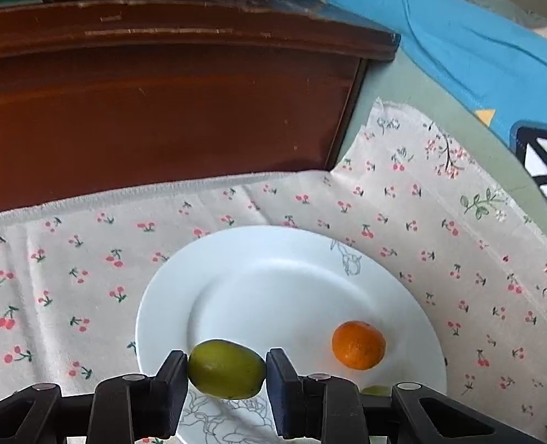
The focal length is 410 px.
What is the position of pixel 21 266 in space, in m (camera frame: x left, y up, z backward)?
(0.173, -0.028, -0.244)

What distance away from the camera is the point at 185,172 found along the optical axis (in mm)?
348

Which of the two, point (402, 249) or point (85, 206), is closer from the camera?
point (85, 206)

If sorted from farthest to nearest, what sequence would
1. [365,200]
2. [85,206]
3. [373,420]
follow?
1. [365,200]
2. [85,206]
3. [373,420]

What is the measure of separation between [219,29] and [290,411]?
0.809 ft

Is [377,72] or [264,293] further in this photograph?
[377,72]

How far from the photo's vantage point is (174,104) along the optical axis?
29.7 centimetres

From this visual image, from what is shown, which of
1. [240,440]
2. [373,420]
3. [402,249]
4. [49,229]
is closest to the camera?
[373,420]

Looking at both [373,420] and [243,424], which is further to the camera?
[243,424]

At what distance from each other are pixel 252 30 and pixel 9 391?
0.282 m

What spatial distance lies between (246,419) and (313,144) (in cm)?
28.6

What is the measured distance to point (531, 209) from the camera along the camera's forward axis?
0.286m

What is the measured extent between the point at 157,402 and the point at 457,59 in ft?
1.156

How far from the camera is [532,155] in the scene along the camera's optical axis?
27.9 centimetres

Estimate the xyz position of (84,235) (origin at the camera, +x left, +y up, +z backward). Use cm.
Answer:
(14.0, -0.8, -28.3)

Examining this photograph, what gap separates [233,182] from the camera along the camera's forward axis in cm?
37.4

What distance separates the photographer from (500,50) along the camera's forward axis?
0.284 m

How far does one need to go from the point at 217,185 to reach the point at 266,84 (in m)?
0.100

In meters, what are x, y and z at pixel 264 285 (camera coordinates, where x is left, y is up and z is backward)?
(0.006, -0.045, -0.287)

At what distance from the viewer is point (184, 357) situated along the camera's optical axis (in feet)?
0.443

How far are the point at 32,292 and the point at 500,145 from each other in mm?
371

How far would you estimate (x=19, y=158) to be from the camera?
0.811 feet

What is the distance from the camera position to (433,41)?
33.5cm
